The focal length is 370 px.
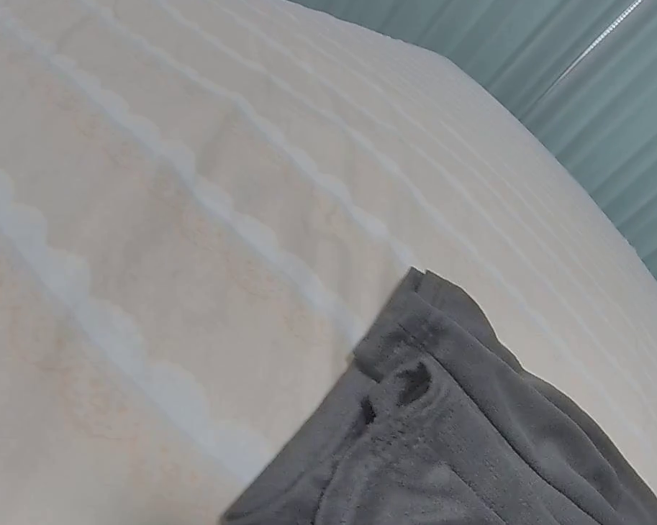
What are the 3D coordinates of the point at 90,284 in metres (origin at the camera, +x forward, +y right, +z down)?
(0.118, -0.081, 0.003)

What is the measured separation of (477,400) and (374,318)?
6.1 centimetres

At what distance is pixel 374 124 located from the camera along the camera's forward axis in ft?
1.13

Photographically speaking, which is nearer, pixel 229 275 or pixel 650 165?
pixel 229 275

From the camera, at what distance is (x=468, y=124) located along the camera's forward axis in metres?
0.59

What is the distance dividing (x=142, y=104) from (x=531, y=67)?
161.1 cm

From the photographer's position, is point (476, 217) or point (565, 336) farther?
point (476, 217)

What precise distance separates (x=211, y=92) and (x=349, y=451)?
23.6 centimetres

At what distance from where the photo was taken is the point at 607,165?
1.29 meters

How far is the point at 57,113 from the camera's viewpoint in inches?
6.58

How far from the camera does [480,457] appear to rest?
129mm

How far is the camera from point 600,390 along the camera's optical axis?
0.833 ft

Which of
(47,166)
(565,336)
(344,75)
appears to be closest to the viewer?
(47,166)

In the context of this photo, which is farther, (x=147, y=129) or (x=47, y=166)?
(x=147, y=129)

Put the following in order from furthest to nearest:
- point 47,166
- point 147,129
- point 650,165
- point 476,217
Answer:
point 650,165
point 476,217
point 147,129
point 47,166

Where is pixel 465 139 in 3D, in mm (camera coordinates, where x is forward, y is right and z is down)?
(496, 180, -174)

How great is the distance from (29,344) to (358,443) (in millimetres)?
112

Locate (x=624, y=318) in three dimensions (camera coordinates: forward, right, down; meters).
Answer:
(0.423, 0.406, 0.053)

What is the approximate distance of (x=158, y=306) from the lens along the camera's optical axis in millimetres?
126

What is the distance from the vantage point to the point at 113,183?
153 millimetres

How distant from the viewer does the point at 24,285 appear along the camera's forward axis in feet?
0.35

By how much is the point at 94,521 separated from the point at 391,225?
0.21 meters

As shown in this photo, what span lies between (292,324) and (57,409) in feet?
0.29
